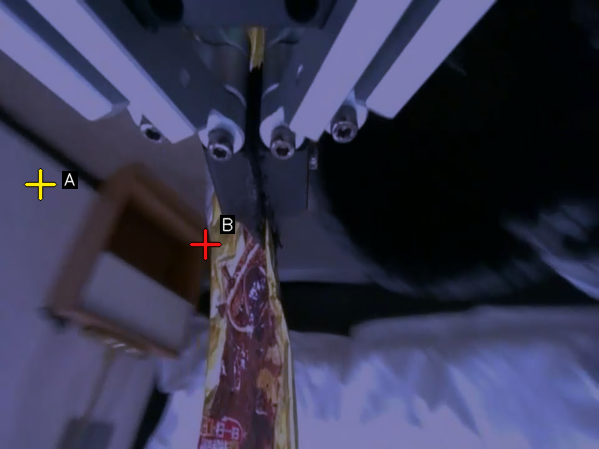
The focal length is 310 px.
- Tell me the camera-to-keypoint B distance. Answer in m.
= 1.328
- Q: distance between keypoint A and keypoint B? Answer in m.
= 0.623
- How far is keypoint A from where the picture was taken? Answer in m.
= 1.137
